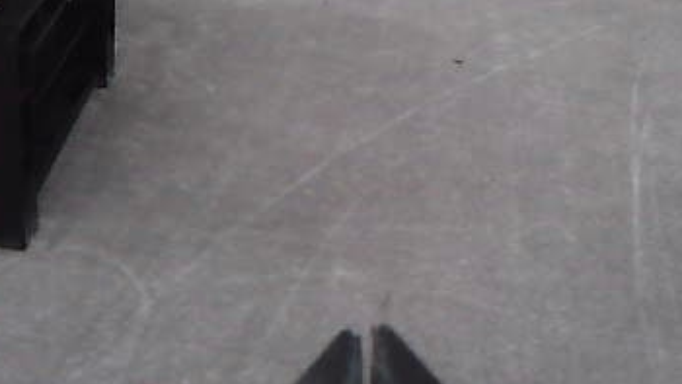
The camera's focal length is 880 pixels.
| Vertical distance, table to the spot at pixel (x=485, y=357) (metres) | 0.00 |
